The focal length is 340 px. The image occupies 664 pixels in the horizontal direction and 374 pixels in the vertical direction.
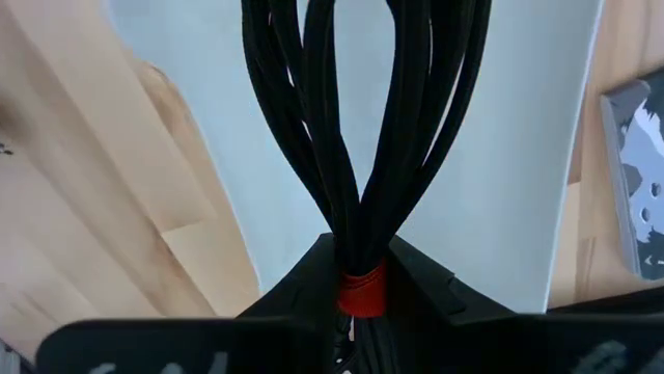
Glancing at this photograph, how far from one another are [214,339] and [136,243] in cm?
23.2

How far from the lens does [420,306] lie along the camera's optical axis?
0.070 metres

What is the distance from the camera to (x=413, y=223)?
0.224 metres

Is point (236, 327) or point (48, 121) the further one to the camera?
point (48, 121)

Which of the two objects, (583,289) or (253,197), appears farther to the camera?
(583,289)

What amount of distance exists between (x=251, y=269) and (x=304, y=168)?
0.567 ft

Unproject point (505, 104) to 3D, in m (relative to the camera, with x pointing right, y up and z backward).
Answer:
(0.098, 0.047, -0.186)

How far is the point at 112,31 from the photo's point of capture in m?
0.167

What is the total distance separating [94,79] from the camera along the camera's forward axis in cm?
17.8

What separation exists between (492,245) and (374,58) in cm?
15.4

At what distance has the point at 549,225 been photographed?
22.7 centimetres

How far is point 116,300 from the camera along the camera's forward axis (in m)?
0.260

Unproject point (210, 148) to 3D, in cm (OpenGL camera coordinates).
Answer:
(-7.0, 2.4, -19.7)

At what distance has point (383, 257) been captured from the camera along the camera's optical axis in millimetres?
93

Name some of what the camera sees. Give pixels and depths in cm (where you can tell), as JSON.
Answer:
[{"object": "white bin", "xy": [498, 187], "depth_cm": 21.2}, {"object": "black USB-C cable", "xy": [407, 125]}]

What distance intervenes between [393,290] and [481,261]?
0.598ft

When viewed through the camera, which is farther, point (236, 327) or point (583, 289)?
point (583, 289)

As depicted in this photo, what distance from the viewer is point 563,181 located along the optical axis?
210 millimetres
